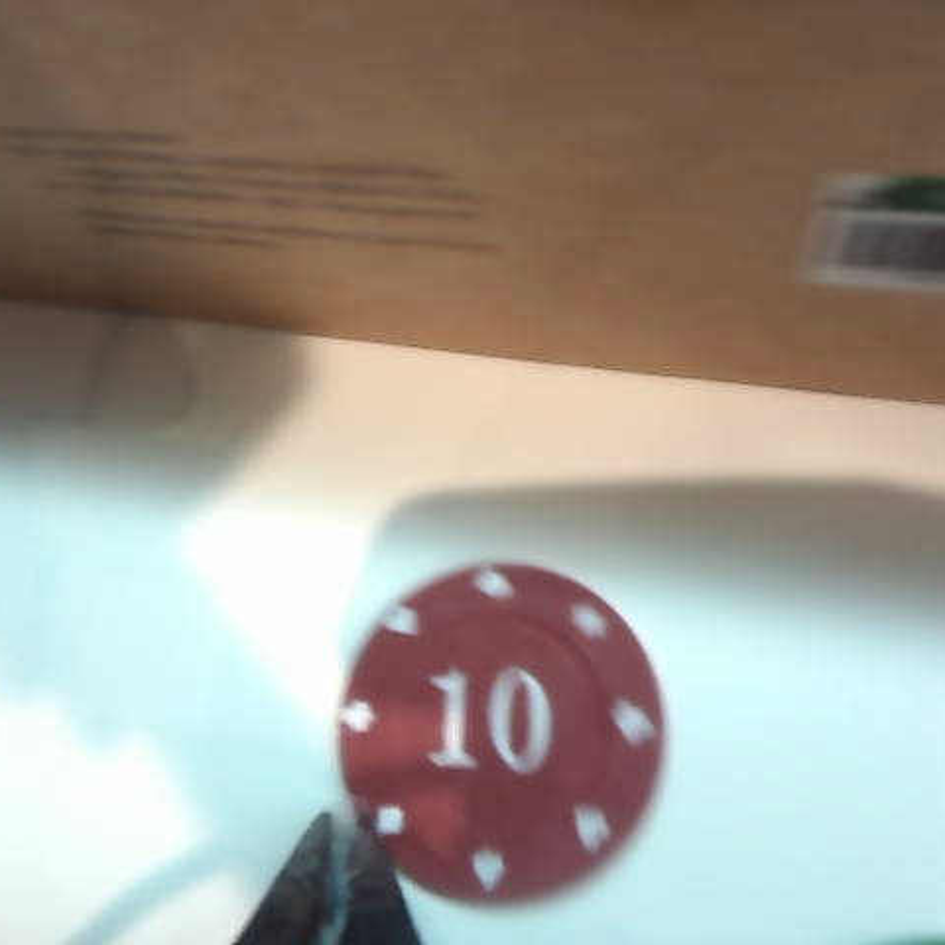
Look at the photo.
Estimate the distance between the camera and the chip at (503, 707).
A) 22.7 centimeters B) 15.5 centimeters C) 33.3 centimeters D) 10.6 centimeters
D) 10.6 centimeters

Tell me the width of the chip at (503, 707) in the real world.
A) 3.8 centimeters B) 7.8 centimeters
A) 3.8 centimeters

